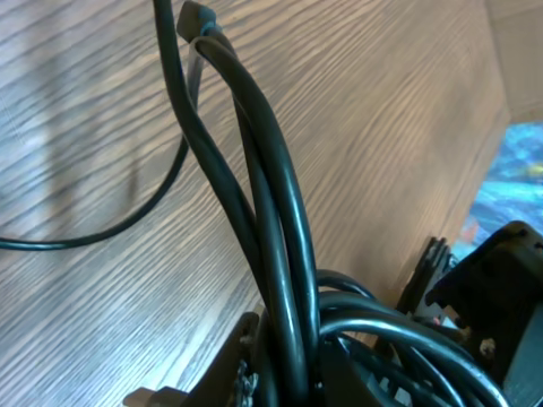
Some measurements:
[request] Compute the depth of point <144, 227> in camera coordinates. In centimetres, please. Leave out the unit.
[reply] 24.0
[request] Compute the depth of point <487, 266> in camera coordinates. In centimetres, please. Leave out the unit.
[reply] 14.1
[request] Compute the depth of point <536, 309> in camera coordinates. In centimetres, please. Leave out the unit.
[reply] 11.8
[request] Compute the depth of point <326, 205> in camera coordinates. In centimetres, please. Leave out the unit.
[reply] 35.4
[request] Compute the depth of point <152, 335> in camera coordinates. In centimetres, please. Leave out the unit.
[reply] 24.5
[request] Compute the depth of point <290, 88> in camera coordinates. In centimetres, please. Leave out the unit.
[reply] 32.1
